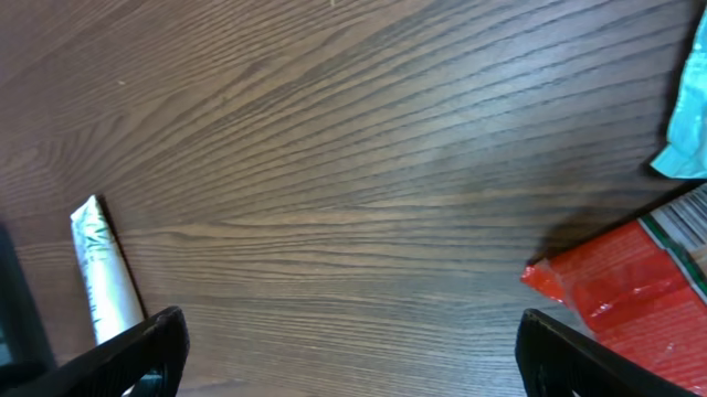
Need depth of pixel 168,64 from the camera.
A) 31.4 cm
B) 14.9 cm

A

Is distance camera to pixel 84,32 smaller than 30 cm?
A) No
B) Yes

A

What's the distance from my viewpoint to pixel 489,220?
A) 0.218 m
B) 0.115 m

A

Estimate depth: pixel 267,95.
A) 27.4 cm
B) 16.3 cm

A

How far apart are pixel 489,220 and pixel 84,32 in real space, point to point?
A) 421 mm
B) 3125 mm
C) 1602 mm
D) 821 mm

A

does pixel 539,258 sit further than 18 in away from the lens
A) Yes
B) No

B

